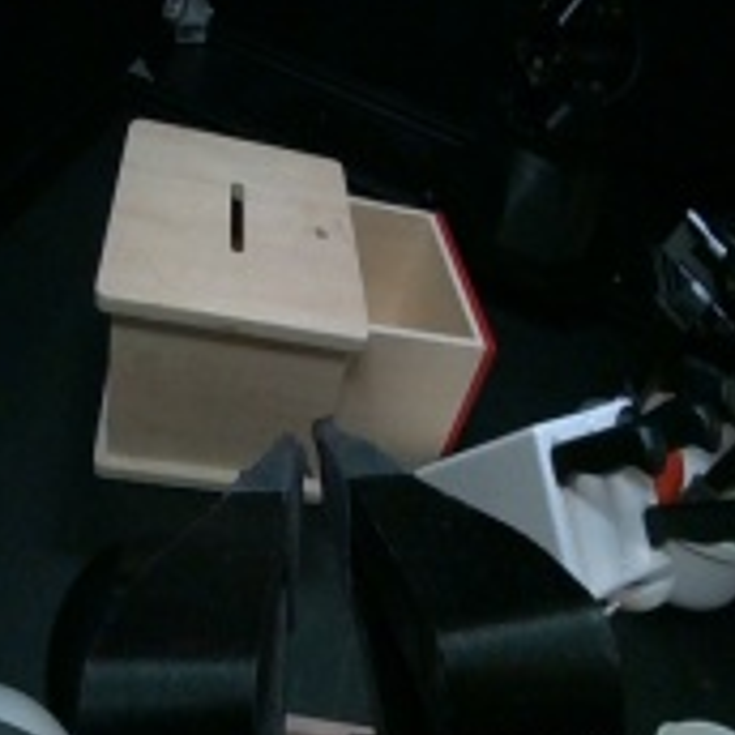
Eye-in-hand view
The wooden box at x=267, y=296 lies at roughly 339 millimetres from the camera.
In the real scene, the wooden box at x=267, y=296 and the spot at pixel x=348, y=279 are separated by 48 millimetres, point to point.
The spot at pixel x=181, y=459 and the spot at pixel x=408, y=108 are 482 millimetres apart.
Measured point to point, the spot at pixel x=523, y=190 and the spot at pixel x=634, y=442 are 339 millimetres apart.
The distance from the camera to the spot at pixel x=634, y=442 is 278 millimetres.
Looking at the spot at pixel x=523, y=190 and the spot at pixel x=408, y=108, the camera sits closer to the spot at pixel x=523, y=190.
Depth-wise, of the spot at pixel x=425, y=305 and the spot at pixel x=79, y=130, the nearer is the spot at pixel x=425, y=305.
